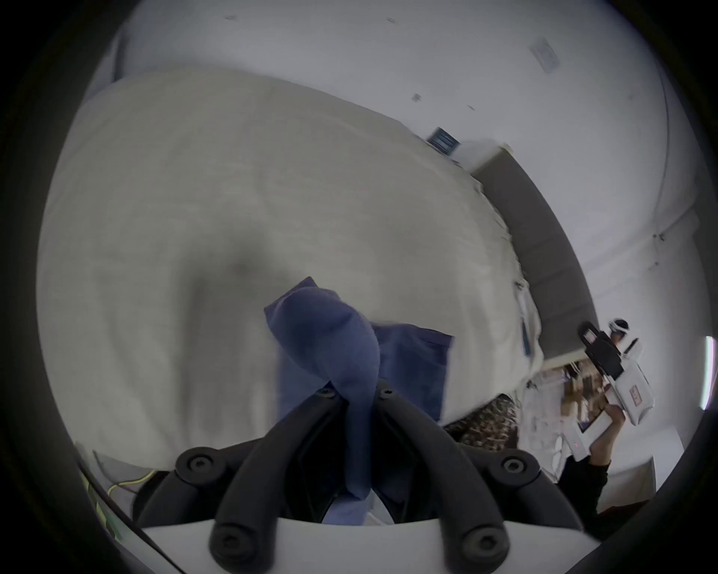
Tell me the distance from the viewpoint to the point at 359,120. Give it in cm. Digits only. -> 64.8
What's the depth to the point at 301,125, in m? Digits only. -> 0.449
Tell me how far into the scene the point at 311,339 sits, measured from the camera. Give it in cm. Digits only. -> 11.8
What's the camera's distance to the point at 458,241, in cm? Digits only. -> 58.3
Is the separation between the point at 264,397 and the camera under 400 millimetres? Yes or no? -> Yes
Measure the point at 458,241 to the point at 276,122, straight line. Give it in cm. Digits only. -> 60.8
